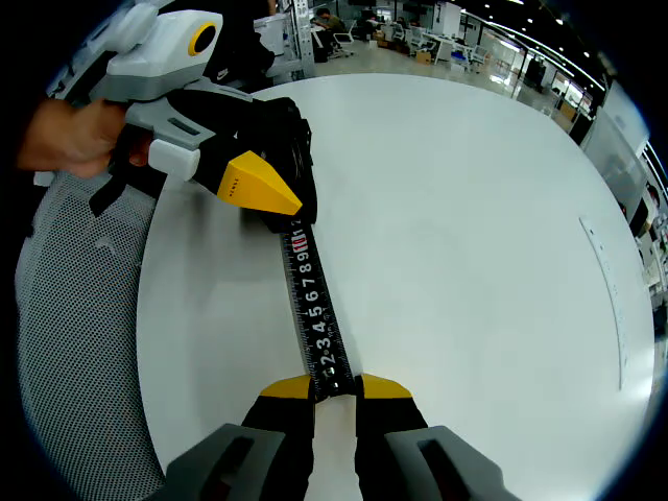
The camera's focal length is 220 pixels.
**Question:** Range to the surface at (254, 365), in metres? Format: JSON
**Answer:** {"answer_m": 0.130}

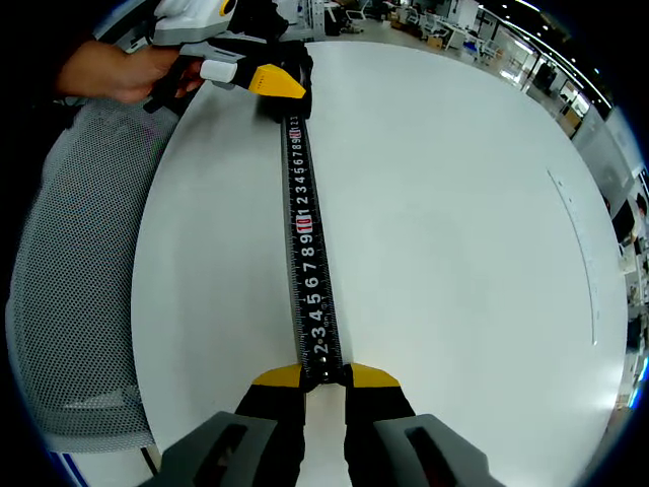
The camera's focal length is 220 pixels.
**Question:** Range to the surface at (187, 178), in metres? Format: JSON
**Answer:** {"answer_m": 0.173}

